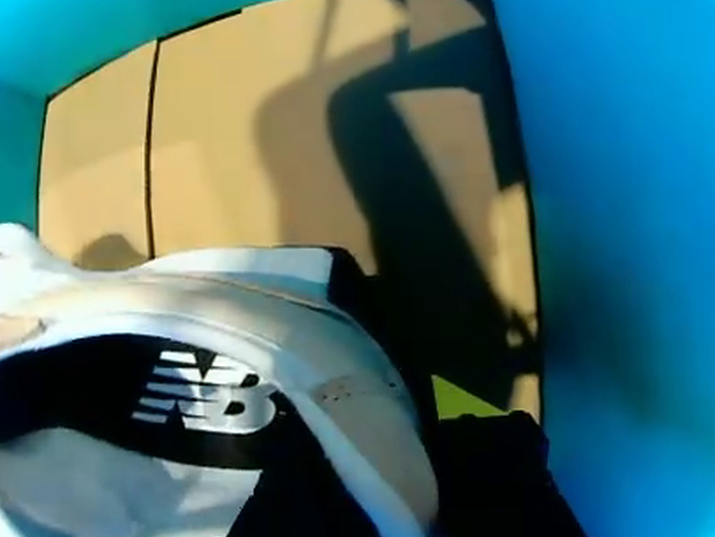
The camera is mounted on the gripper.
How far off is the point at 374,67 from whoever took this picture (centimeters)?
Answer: 17.0 cm
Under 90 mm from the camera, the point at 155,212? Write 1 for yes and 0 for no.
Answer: 0
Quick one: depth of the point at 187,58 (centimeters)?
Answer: 18.9 cm
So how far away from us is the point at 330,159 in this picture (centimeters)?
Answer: 17.7 cm
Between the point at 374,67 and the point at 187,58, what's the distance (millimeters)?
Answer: 122 mm
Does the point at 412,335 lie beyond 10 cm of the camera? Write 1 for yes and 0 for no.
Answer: 1
